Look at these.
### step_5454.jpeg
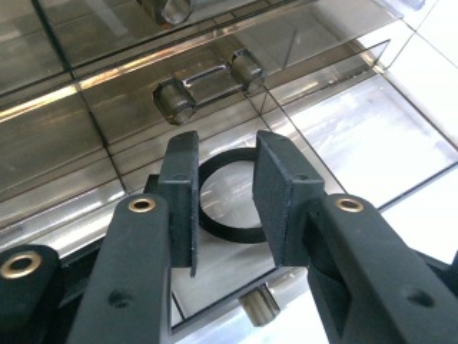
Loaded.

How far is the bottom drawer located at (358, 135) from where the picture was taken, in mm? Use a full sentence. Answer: Measured from the camera, the bottom drawer located at (358, 135) is 158 mm away.
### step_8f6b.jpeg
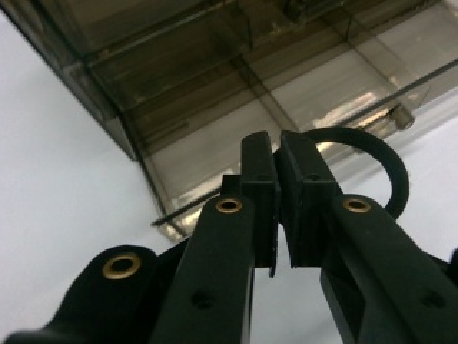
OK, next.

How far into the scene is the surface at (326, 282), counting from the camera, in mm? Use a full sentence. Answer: Measured from the camera, the surface at (326, 282) is 78 mm away.
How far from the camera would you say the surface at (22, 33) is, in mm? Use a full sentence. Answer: In camera coordinates, the surface at (22, 33) has a depth of 114 mm.
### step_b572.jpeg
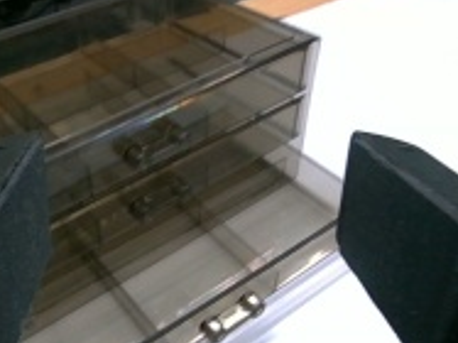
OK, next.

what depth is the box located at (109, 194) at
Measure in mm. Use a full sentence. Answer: From the lens, the box located at (109, 194) is about 253 mm away.
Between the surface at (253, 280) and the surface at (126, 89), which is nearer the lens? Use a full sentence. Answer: Comparing the surface at (126, 89) with the surface at (253, 280), the nearer to the camera is the surface at (253, 280).
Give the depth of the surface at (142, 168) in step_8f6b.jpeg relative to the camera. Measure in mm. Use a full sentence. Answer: The depth of the surface at (142, 168) in step_8f6b.jpeg is 179 mm.
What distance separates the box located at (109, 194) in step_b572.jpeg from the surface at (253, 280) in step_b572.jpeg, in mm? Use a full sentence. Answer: The vector from the box located at (109, 194) in step_b572.jpeg to the surface at (253, 280) in step_b572.jpeg has a length of 84 mm.
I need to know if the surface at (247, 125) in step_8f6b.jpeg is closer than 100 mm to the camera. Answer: No.
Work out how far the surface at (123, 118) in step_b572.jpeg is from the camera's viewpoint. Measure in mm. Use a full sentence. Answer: The distance between the lens and the surface at (123, 118) in step_b572.jpeg is 241 mm.
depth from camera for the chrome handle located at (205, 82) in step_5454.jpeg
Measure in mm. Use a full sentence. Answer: The chrome handle located at (205, 82) in step_5454.jpeg is at a depth of 98 mm.
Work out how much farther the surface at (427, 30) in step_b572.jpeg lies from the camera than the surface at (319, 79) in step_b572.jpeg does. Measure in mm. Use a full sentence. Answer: From the camera, the surface at (427, 30) in step_b572.jpeg is more distant than the surface at (319, 79) in step_b572.jpeg by 84 mm.
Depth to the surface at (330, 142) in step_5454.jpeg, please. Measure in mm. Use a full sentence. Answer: The distance between the camera and the surface at (330, 142) in step_5454.jpeg comes out to 155 mm.
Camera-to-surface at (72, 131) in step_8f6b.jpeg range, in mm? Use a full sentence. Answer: The surface at (72, 131) in step_8f6b.jpeg lies at roughly 205 mm from the camera.
